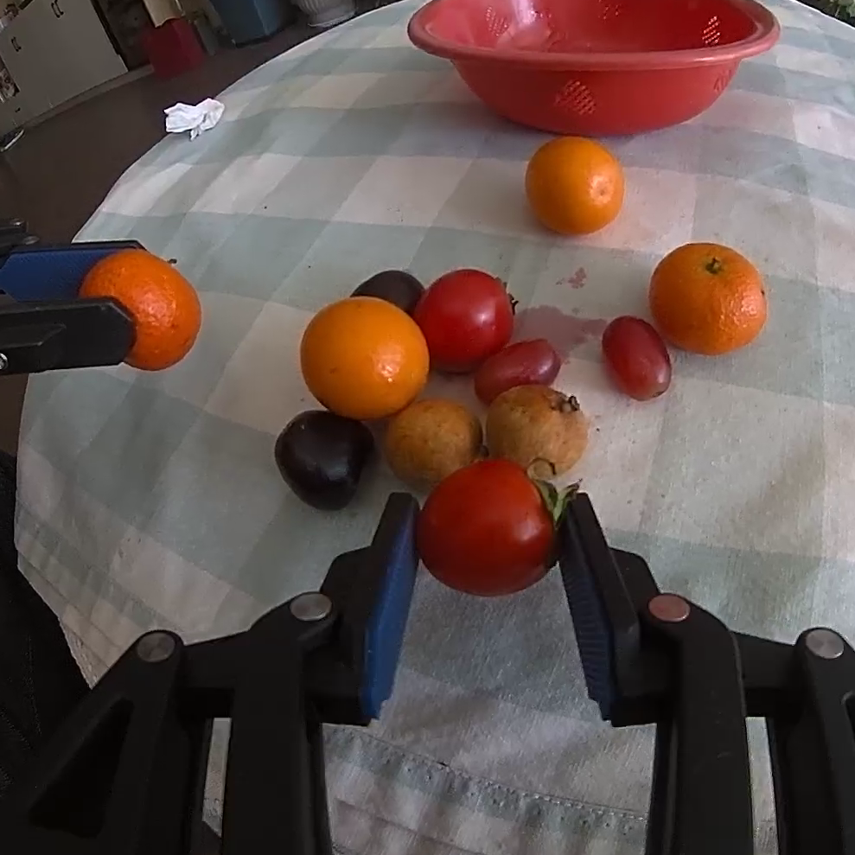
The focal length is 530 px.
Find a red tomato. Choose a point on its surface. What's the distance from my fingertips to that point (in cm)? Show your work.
Where the fingertips would meet: at (489, 521), depth ≈ 12.9 cm
Red tomato: at (462, 315), depth ≈ 15.9 cm
Forward = object depth − fingertip depth = 15.9 − 12.9 = 3.0 cm
Right of the fingertips ≈ -0.8 cm
Down from the fingertips ≈ -5.5 cm
Distance = √(forward² + right² + down²) = √(3.0² + (-0.8)² + (-5.5)²) = 6.3 cm
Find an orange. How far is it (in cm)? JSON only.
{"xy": [707, 299], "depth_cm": 14.6}
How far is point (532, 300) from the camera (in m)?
0.19
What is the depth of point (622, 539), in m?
0.14
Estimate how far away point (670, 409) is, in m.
0.16
